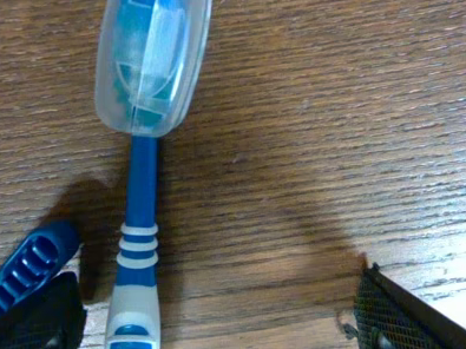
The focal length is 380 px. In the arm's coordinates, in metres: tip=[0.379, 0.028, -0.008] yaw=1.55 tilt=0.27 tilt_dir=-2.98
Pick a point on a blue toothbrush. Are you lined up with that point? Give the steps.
Blue toothbrush: at (139, 215)
Where the gripper would land: (217, 284)
Error right in the picture ≈ -0.017 m
Error up in the picture ≈ 0.022 m
Picture right, in the arm's axes = (cos(yaw), sin(yaw)) = (cos(1.55), sin(1.55)) = (0.021, 1.000)
Picture up, in the arm's axes = (-sin(yaw), cos(yaw)) = (-1.000, 0.021)
Move = error right × picture right + error up × picture up = -0.017 × (0.021, 1.000) + 0.022 × (-1.000, 0.021) = (-0.022, -0.017) m
Target = tip + move = (0.379, 0.028) + (-0.022, -0.017) = (0.357, 0.011) m
Distance to move = √((-0.022)² + (-0.017)²) = 0.028 m
Lined up (within 0.02 m)? 0.028 ≥ 0.02, so no
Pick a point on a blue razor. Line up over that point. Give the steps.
Blue razor: at (2, 290)
Where the gripper would land: (217, 284)
Error right in the picture ≈ -0.056 m
Error up in the picture ≈ -0.002 m
Picture right, in the arm's axes = (cos(yaw), sin(yaw)) = (cos(1.55), sin(1.55)) = (0.021, 1.000)
Picture up, in the arm's axes = (-sin(yaw), cos(yaw)) = (-1.000, 0.021)
Move = error right × picture right + error up × picture up = -0.056 × (0.021, 1.000) + (-0.002) × (-1.000, 0.021) = (0.001, -0.056) m
Target = tip + move = (0.379, 0.028) + (0.001, -0.056) = (0.380, -0.028) m
Distance to move = √(0.001² + (-0.056)²) = 0.056 m
Lined up before the move (within 0.02 m)? 0.056 ≥ 0.02, so no
